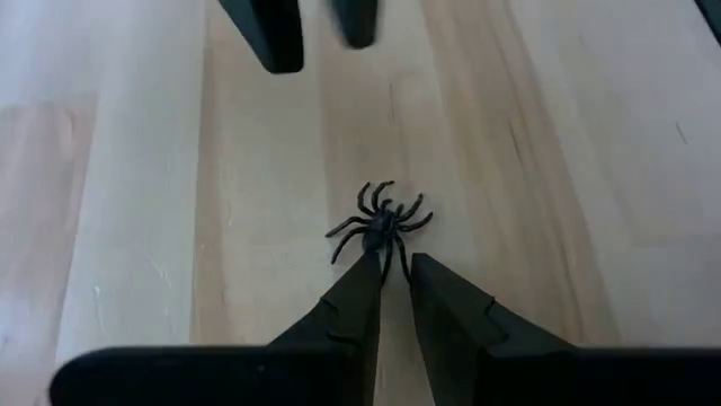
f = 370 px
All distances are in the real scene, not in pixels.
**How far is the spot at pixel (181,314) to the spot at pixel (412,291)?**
Approx. 2.8 in

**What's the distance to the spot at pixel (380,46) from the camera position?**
Approx. 5.4 in

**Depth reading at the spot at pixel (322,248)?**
Approx. 4.6 in

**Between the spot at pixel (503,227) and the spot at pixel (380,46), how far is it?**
Approx. 3.2 in

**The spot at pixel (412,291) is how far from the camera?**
Approx. 4.1 in

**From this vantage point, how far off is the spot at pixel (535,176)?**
Approx. 4.6 in

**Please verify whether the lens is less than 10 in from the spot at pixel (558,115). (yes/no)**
Yes

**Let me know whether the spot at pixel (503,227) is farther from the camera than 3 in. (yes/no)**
Yes

